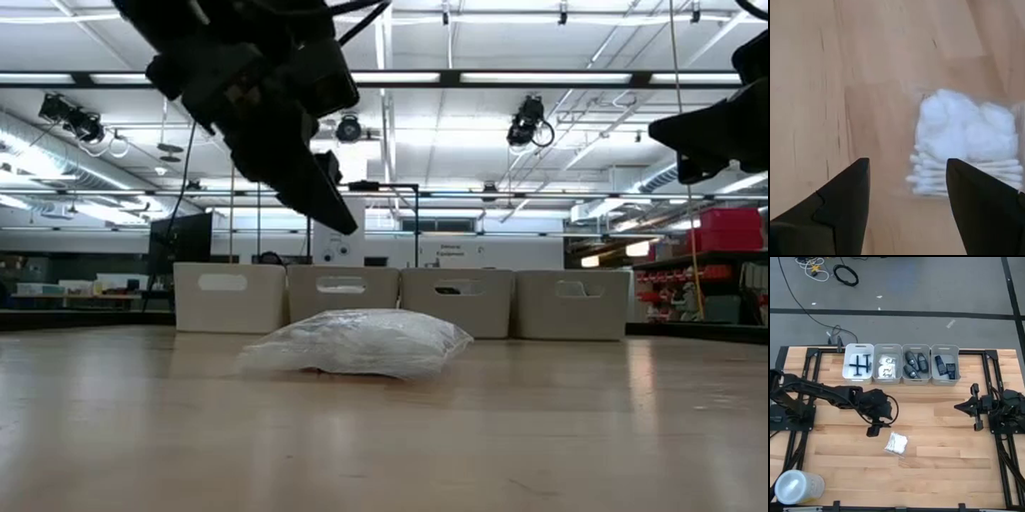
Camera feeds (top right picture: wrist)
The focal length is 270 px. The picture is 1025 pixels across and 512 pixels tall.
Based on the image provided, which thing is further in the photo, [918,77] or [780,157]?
[918,77]

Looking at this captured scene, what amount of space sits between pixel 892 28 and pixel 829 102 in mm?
94

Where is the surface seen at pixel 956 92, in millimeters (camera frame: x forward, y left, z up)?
(211, -45, 26)

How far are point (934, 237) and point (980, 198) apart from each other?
12.6 cm

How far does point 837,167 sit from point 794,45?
0.113 m

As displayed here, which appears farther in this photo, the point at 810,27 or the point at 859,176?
the point at 810,27

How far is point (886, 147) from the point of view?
0.207 metres

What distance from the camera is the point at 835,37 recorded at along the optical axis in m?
0.237

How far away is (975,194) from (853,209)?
0.115ft

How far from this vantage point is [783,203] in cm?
18.1

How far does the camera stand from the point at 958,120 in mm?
198

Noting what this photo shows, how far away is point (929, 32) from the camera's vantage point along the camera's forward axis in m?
0.256

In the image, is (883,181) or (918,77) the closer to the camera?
(883,181)

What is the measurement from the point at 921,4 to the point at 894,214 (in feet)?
0.654

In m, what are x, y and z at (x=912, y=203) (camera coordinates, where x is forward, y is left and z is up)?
(0.195, -0.010, -0.054)

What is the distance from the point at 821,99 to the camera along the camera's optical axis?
214mm

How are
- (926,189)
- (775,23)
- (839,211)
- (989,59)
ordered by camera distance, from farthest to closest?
(989,59) → (775,23) → (926,189) → (839,211)

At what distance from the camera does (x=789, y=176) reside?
0.188 meters

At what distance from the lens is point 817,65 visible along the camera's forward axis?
0.224m

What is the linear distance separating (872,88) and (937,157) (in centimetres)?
8.0

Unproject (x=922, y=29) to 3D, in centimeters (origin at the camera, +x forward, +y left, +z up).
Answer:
(25.6, -2.3, 9.2)

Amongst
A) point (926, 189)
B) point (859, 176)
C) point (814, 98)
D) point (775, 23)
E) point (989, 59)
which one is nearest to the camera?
point (859, 176)

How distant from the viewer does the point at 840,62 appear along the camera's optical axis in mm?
229
